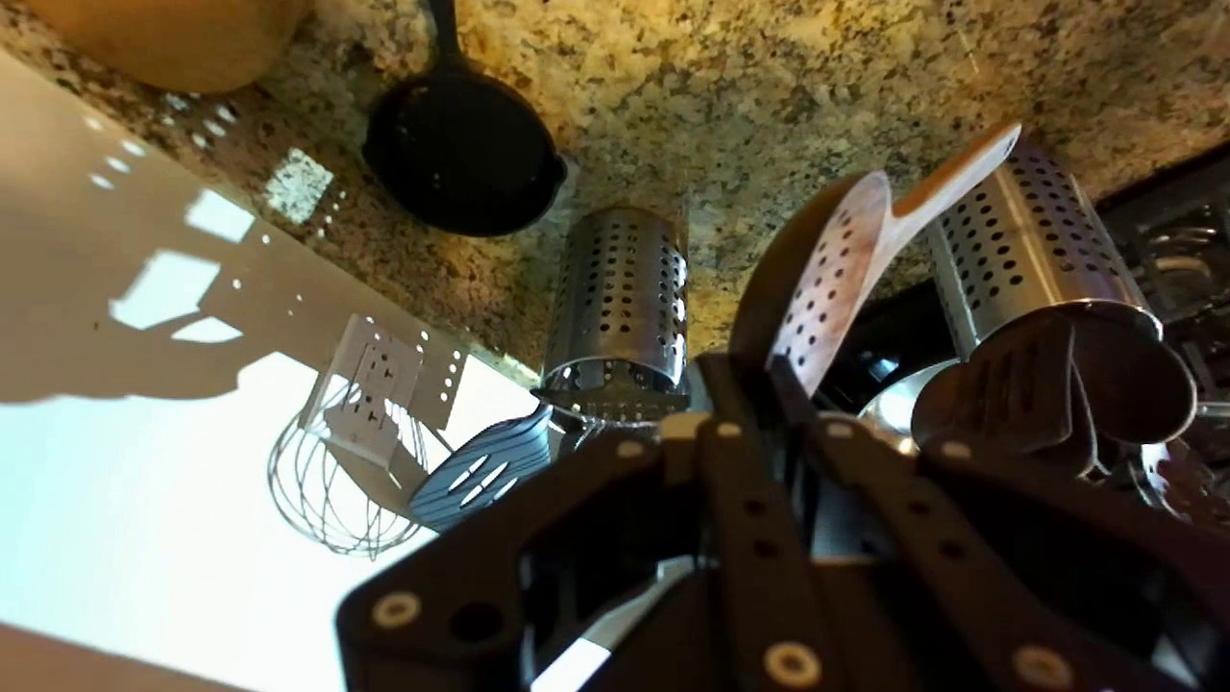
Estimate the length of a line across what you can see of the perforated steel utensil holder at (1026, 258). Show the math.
Real size ≈ 12.7 cm
Opposite edges: (948, 320), (1105, 229)
Size in pixels = √((1105 - 948)² + (320 - 229)²) = 181 px
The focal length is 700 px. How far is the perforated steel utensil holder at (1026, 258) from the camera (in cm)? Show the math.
Distance = focal length · real size / size in pixels = 700 · 12.7 / 181 = 49.1 cm
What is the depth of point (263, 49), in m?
0.46
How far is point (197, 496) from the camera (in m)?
0.44
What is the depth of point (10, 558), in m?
0.36
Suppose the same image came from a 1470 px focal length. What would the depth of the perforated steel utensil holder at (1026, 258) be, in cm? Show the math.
Distance = focal length · real size / size in pixels = 1470 · 12.7 / 181 = 103.1 cm
